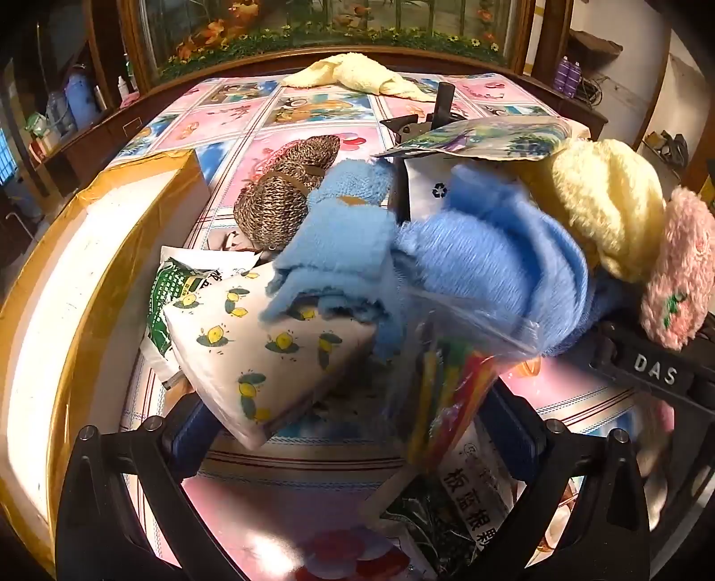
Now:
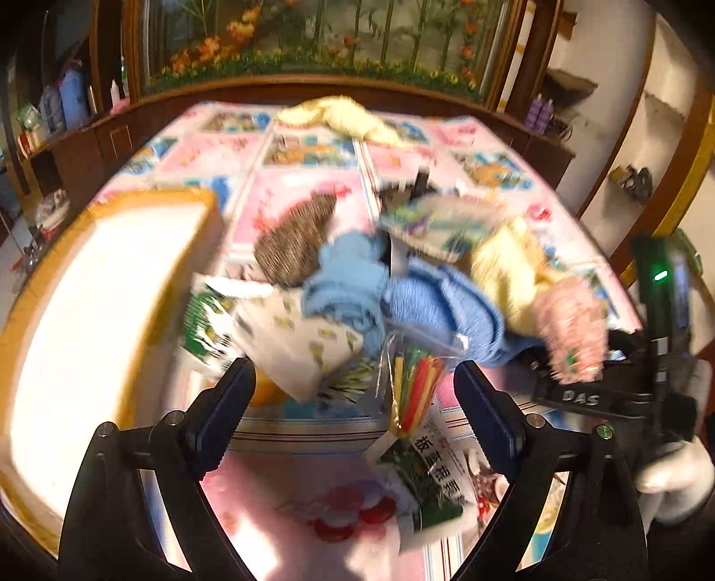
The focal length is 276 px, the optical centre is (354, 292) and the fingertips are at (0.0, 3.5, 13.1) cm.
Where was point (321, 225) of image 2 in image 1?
[316, 171]
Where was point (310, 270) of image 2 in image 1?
[294, 224]
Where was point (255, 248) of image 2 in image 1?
[234, 207]
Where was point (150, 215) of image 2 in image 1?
[133, 190]
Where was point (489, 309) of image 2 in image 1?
[570, 255]
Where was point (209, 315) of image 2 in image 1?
[168, 297]
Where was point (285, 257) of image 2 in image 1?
[262, 211]
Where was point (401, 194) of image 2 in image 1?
[421, 124]
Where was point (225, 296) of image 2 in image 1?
[194, 272]
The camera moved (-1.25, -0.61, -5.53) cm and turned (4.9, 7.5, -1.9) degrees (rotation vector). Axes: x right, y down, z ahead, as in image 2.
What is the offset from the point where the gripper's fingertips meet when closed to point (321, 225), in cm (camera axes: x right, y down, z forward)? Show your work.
Same point in image 1: (316, 171)
Lens distortion: small
Without the rotation = (316, 171) rotated by (-4.9, -7.5, 1.9) degrees = (284, 194)
Disparity in x = 284 − 321 = -37 px
Pixels from centre = 284 − 354 = -70 px
Depth = (focal length × move right − pixels from centre × move ahead) / disparity = (276 × (-1.25) − (-70) × (-5.53)) / (-37) = (-345 − 387.1) / (-37) = -732.1 / (-37) = 19.8 cm
Right of the camera = (x − centre x) × depth / focal length = (321 − 354) × 19.8 / 276 = -2.4 cm
Down from the camera = (y − centre y) × depth / focal length = (225 − 292) × 19.8 / 276 = -4.8 cm
From the fingertips = (right, down, depth) − fingertips = (-2.4, -4.8, 19.8) − (0.0, 3.5, 13.1) = (-2.4, -8.3, 6.7) cm
Between the fingers? no
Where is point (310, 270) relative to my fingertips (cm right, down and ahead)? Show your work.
Same point in image 1: (294, 224)
Lens distortion: small
Without the rotation = (294, 224) rotated by (-4.9, -7.5, 1.9) degrees = (258, 244)
Disparity in x = 258 − 310 = -52 px
Pixels from centre = 258 − 354 = -96 px
Depth = (focal length × move right − pixels from centre × move ahead) / disparity = (276 × (-1.25) − (-96) × (-5.53)) / (-52) = (-345 − 530.88) / (-52) = -875.88 / (-52) = 16.8 cm
Right of the camera = (x − centre x) × depth / focal length = (310 − 354) × 16.8 / 276 = -2.7 cm
Down from the camera = (y − centre y) × depth / focal length = (270 − 292) × 16.8 / 276 = -1.3 cm
From the fingertips = (right, down, depth) − fingertips = (-2.7, -1.3, 16.8) − (0.0, 3.5, 13.1) = (-2.7, -4.8, 3.7) cm
Between the fingers? no
